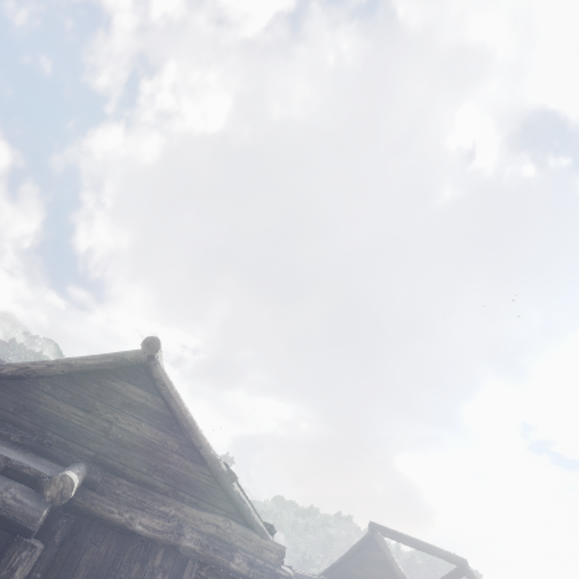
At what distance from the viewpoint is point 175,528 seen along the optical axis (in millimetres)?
8442

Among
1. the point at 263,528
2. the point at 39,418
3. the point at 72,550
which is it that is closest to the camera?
the point at 72,550

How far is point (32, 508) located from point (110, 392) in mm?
3237

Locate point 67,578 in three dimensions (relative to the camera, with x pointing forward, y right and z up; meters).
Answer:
(7.54, -4.03, -5.21)

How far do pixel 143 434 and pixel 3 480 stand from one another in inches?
123

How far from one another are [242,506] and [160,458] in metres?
2.01

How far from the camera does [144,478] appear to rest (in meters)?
8.81

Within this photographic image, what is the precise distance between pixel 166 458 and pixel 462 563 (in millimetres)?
18399

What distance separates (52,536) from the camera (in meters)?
7.48

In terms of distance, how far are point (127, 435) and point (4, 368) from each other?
289 centimetres

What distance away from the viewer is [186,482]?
9041mm

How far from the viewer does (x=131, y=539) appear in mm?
8184

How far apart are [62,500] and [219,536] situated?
12.2ft

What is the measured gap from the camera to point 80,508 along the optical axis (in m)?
8.05

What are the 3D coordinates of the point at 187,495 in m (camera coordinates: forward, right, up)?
(8.96, -2.19, -4.36)

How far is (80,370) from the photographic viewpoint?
8974 millimetres

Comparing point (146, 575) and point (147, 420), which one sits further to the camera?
point (147, 420)

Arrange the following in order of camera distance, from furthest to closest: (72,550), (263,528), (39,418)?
(263,528)
(39,418)
(72,550)

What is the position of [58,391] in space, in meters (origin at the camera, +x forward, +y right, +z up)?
(8.81, -4.96, -2.20)

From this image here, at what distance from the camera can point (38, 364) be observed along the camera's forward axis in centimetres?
874

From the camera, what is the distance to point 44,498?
20.6ft

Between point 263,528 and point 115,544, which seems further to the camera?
point 263,528
